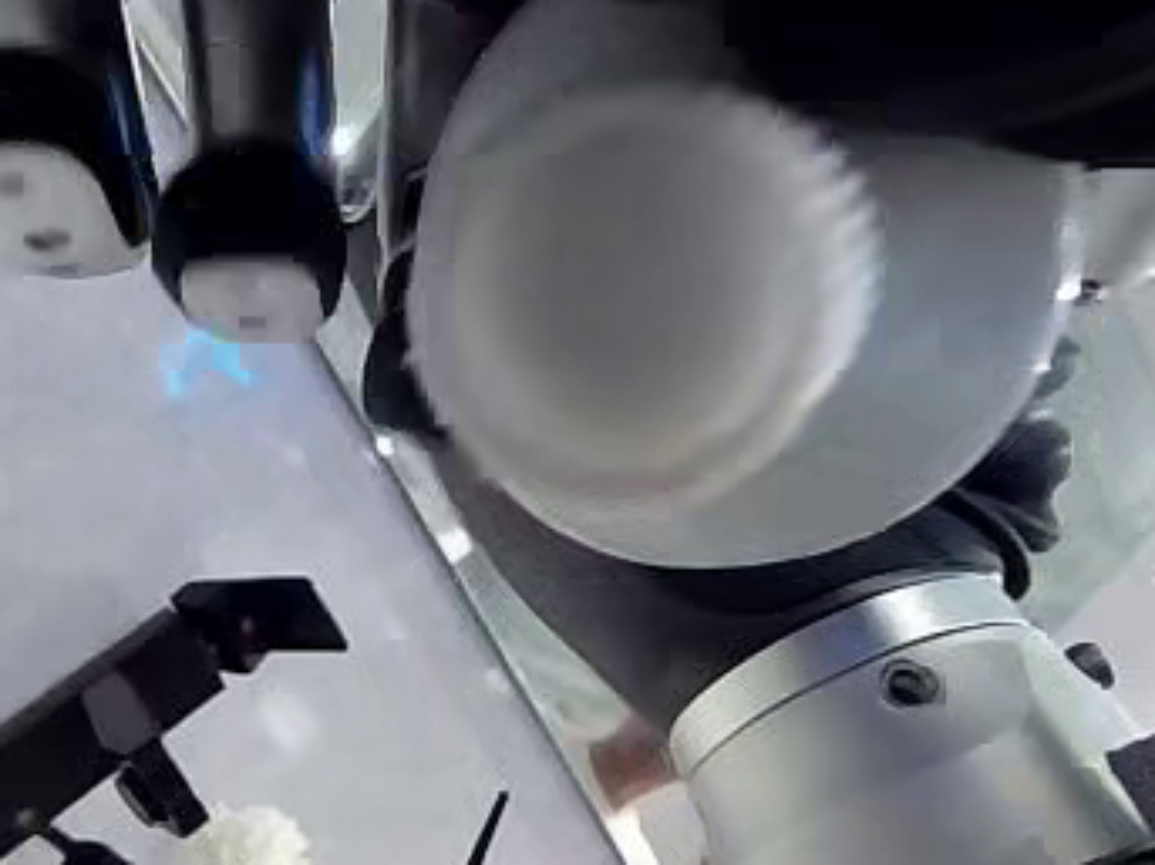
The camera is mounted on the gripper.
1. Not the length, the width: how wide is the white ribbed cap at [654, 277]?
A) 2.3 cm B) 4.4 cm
B
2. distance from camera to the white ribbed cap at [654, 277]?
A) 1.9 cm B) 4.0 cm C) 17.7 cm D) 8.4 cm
D
